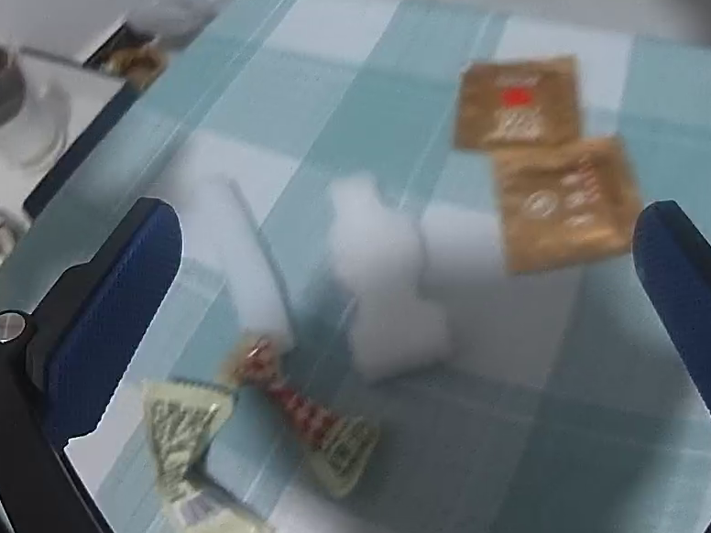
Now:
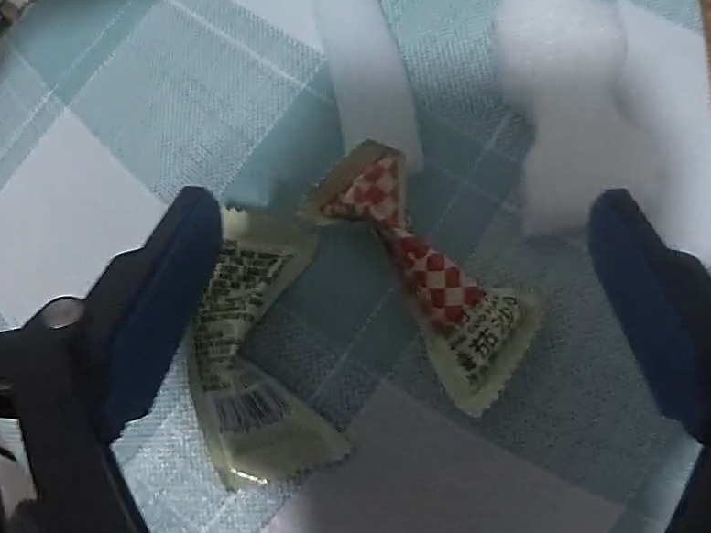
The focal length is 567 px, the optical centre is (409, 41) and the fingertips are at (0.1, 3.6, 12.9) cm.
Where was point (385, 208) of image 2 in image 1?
[266, 372]
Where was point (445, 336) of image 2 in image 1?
[318, 450]
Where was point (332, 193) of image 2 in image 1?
[235, 366]
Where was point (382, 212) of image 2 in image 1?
[264, 375]
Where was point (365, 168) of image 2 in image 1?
[249, 348]
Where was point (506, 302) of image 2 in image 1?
[357, 425]
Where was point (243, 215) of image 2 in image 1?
[182, 385]
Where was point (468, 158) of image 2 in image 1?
[326, 335]
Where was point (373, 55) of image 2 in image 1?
[253, 272]
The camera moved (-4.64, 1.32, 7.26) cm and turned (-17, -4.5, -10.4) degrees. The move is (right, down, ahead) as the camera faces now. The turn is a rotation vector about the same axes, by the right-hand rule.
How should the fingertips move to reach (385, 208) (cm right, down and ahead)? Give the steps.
In image 1: (266, 372)
Lens distortion: too large to triangulate
Estimated depth: about 13.1 cm
Right of the camera = (x - centre x) * depth / focal length = (385 - 409) * 13.1 / 567 = -0.6 cm
Down from the camera = (y - centre y) * depth / focal length = (208 - 41) * 13.1 / 567 = 3.9 cm
From the fingertips = (right, down, depth) - fingertips = (-0.6, 3.9, 13.1) - (0.1, 3.6, 12.9) = (-0.7, 0.3, 0.2) cm
Between the fingers? yes
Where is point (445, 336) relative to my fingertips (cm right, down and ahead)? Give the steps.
In image 1: (318, 450)
Lens distortion: too large to triangulate
Estimated depth: about 11.8 cm
Right of the camera: about 0.8 cm
Down from the camera: about 6.8 cm
From the fingertips = (right, down, depth) - fingertips = (0.8, 6.8, 11.8) - (0.1, 3.6, 12.9) = (0.7, 3.2, -1.1) cm
Between the fingers? no
